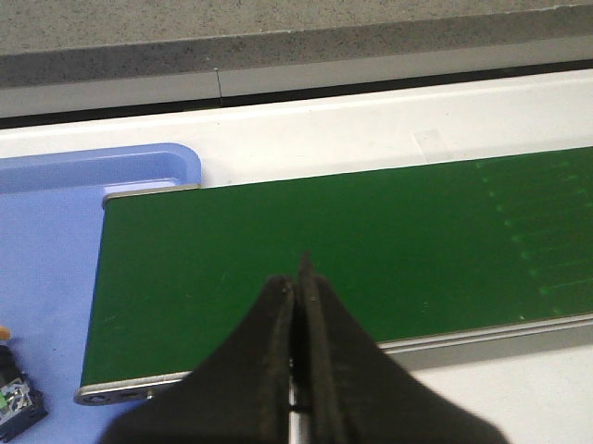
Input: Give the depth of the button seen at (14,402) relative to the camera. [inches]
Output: 12.3 inches
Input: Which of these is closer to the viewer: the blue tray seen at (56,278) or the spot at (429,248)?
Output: the spot at (429,248)
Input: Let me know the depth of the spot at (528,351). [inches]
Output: 14.3 inches
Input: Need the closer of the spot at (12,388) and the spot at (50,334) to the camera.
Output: the spot at (12,388)
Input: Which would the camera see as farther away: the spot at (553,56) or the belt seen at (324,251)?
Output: the spot at (553,56)
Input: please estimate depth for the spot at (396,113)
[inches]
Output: 20.6 inches
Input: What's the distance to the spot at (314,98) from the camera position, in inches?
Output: 21.7 inches
